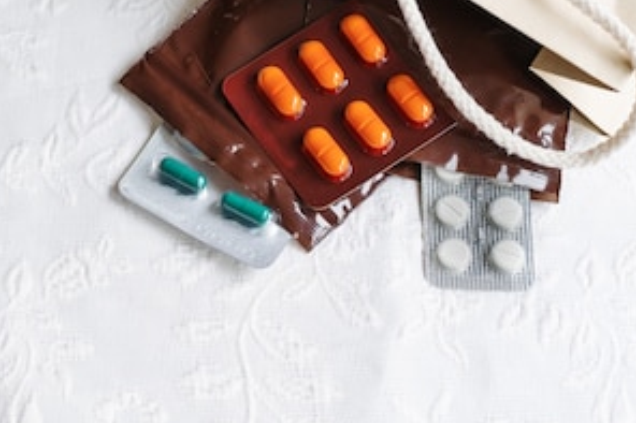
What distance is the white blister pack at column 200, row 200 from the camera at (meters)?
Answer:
0.771
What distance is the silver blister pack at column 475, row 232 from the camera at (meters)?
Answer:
0.767
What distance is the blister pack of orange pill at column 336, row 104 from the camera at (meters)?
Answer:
0.774
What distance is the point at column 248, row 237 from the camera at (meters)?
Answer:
0.763
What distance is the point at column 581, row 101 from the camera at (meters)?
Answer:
0.766
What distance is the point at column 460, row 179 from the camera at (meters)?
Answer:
0.773
